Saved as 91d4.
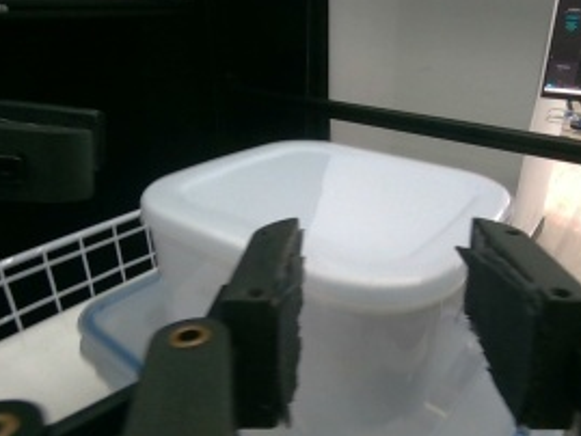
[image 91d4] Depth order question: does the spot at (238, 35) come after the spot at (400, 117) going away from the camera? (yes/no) Yes
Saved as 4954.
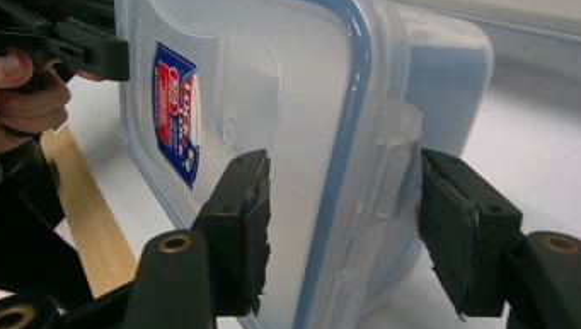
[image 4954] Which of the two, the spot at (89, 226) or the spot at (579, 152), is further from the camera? The spot at (89, 226)
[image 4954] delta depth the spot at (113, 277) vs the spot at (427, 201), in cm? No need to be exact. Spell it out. Nineteen centimetres
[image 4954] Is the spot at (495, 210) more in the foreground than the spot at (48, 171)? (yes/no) Yes
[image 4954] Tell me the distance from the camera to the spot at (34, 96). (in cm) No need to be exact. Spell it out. Twenty-seven centimetres
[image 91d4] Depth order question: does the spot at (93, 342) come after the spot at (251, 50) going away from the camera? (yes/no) No
